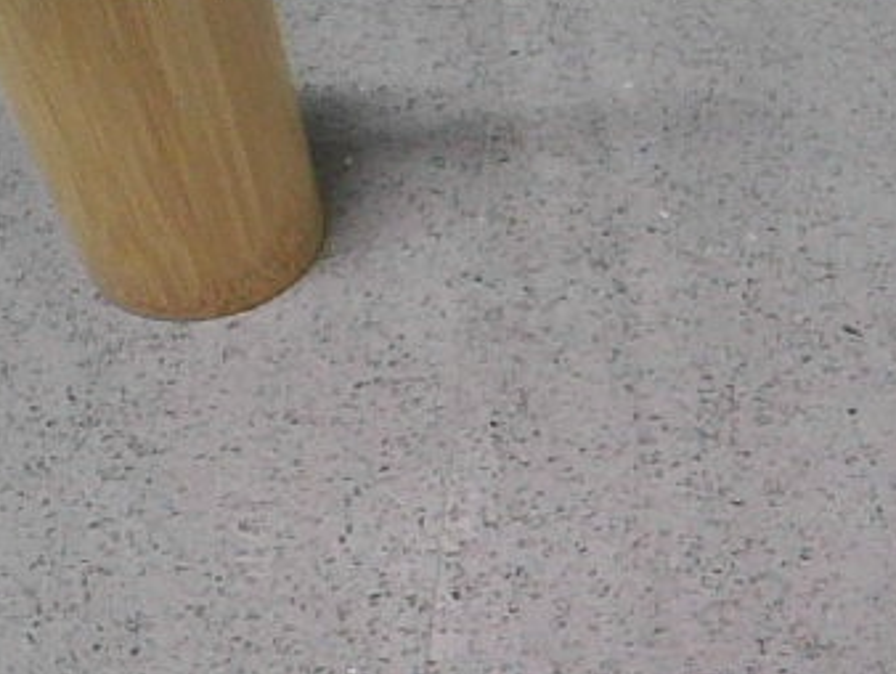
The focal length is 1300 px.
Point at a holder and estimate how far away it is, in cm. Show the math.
Position in the image: (131, 78)
Opposite edges: (5, 98), (281, 30)
Span in the image = √((281 - 5)² + (98 - 30)²) = 284 px
Physical span ≈ 7.6 cm
Distance from the camera = focal length × physical span / span in the image = 1300 × 7.6 / 284 = 34.8 cm
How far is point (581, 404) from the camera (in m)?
0.40
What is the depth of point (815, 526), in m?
0.36
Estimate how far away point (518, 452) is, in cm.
38.4
